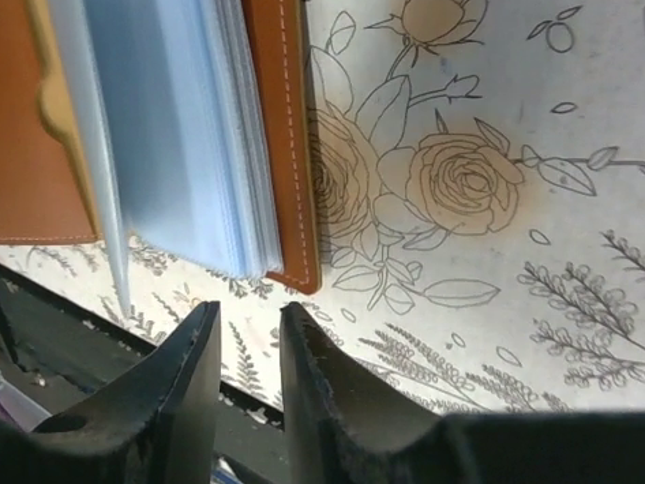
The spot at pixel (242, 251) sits 17.2 centimetres from the camera.
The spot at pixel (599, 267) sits 13.2 centimetres from the camera.
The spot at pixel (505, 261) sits 14.4 centimetres from the camera.
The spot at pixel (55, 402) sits 37.7 centimetres from the camera.
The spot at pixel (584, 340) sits 14.3 centimetres from the camera.
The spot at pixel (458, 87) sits 12.9 centimetres from the camera.
